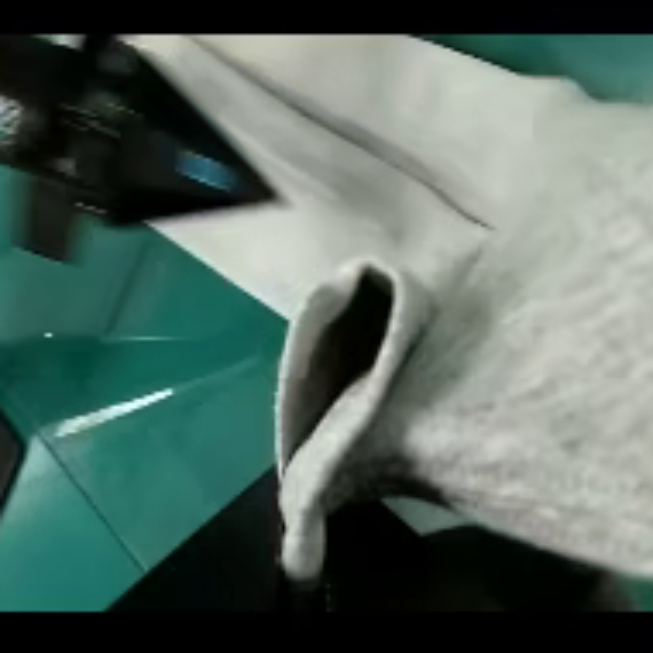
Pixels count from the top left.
Q: The spot at pixel (x=80, y=427) — depth, in meters?
A: The spot at pixel (x=80, y=427) is at a depth of 0.595 meters.
Q: Need depth of the spot at pixel (x=238, y=345) from the camera. (Unit: meters)
A: The z-distance from the camera to the spot at pixel (x=238, y=345) is 0.493 meters.
Q: How far back from the lens is the spot at pixel (x=242, y=283), in meters?
A: The spot at pixel (x=242, y=283) sits 0.477 meters from the camera.
Q: How far does the spot at pixel (x=273, y=393) lie from the point of view of this shot, in meters?
A: In camera coordinates, the spot at pixel (x=273, y=393) has a depth of 0.478 meters.
Q: How distant is the spot at pixel (x=273, y=393) from the spot at pixel (x=238, y=345), in meters?
A: The distance from the spot at pixel (x=238, y=345) to the spot at pixel (x=273, y=393) is 0.040 meters.
Q: What is the distance between the camera and the spot at pixel (x=187, y=496), in meters?
A: The distance from the camera to the spot at pixel (x=187, y=496) comes out to 0.527 meters.
Q: Which has the larger distance to the camera, the spot at pixel (x=152, y=503) or the spot at pixel (x=1, y=214)?
A: Of the spot at pixel (x=152, y=503) and the spot at pixel (x=1, y=214), the one sitting further away is the spot at pixel (x=1, y=214).
